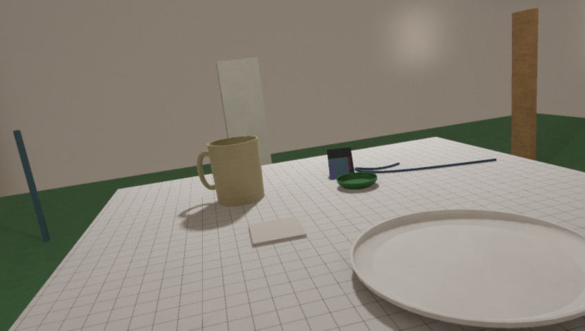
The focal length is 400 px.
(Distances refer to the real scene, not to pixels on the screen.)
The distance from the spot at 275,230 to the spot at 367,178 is 26 cm.
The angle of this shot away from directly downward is 77 degrees.
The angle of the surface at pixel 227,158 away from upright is 1 degree.
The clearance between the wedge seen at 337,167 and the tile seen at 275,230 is 20 cm.
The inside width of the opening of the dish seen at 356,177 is 7 cm.
